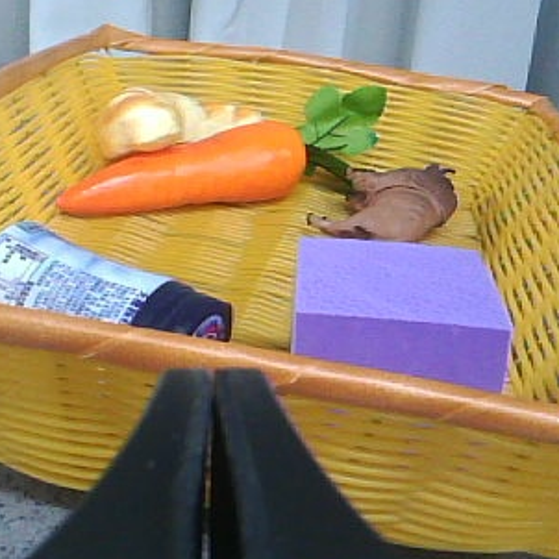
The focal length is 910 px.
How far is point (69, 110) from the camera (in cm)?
49.5
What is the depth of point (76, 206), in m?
0.445
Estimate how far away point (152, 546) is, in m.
0.073
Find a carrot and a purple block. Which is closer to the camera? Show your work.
Carrot: at (250, 161), depth ≈ 47.9 cm
Purple block: at (398, 308), depth ≈ 26.4 cm
Comparison: 26.4 < 47.9
Closer: purple block
